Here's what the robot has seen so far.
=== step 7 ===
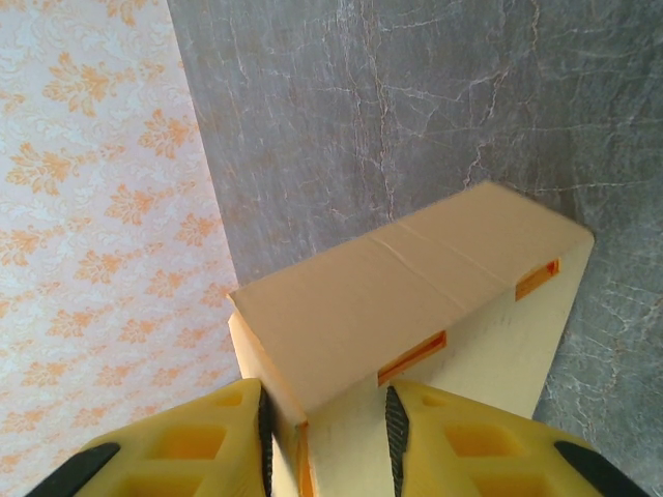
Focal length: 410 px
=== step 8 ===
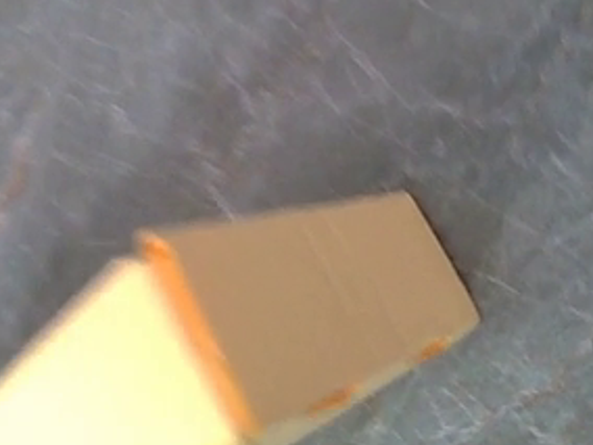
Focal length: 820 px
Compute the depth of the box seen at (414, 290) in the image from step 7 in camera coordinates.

9.8cm

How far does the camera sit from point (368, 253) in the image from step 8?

19.8cm

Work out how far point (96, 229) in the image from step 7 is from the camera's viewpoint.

46.4cm

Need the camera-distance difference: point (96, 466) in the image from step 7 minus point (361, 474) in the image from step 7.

-4.1cm

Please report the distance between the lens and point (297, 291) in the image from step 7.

9.9cm

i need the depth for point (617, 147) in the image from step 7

10.5cm

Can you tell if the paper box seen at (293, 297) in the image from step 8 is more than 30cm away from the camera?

Nope

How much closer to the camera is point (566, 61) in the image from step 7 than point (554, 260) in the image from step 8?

10.3cm

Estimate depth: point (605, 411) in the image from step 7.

14.2cm

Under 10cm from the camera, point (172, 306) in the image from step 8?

Nope

